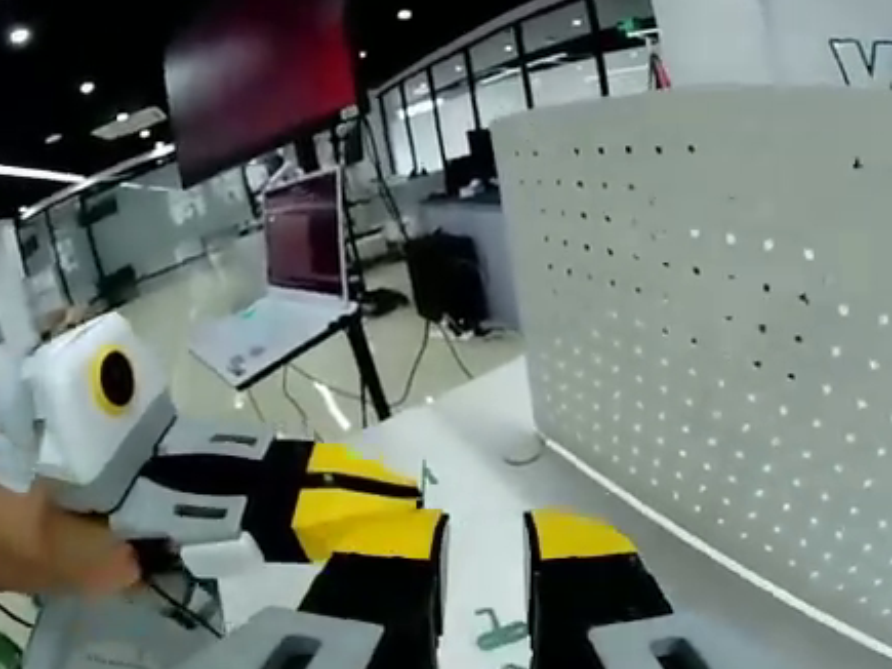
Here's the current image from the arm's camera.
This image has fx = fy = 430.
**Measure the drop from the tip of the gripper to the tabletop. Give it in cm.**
The tips are 25.2 centimeters up.

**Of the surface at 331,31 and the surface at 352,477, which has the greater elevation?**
It's the surface at 331,31.

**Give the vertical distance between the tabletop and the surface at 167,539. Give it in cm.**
It's 25.1 centimeters up.

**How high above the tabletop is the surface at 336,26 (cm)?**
Its height is 55.1 centimeters.

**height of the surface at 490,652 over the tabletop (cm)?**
It's 0.0 centimeters up.

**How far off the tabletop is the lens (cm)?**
The camera is at 35.3 centimeters.

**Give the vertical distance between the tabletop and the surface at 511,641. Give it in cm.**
It's 0.0 centimeters up.

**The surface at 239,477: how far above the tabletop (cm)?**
Its height is 24.6 centimeters.

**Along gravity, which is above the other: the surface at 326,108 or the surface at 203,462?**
It's the surface at 326,108.

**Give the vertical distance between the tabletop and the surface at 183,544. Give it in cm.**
Its height is 25.0 centimeters.

